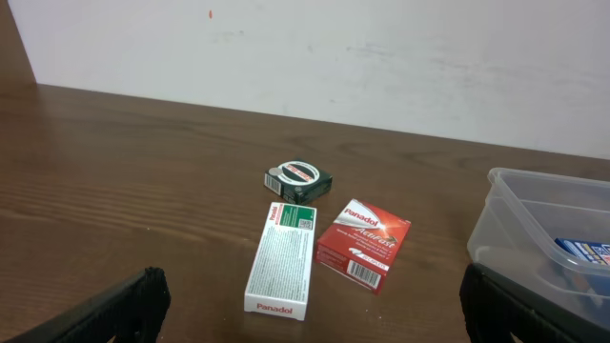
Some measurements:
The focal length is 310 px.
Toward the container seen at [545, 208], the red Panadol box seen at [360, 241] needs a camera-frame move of 0.213 meters right, 0.027 meters up and 0.040 meters forward.
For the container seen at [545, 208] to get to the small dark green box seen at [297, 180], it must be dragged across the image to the left.
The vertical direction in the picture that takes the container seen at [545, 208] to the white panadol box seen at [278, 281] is down.
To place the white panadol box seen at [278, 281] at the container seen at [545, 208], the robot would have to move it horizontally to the right in the image.
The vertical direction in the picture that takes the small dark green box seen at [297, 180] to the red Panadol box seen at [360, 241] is down.
